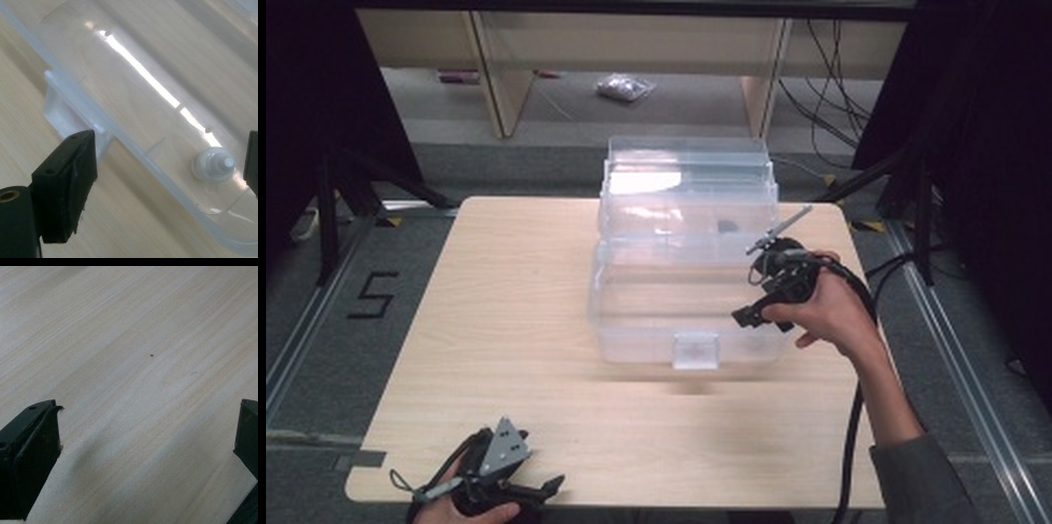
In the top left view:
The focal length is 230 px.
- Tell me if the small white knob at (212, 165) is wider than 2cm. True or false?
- true
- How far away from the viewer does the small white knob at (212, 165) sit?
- 0.248m
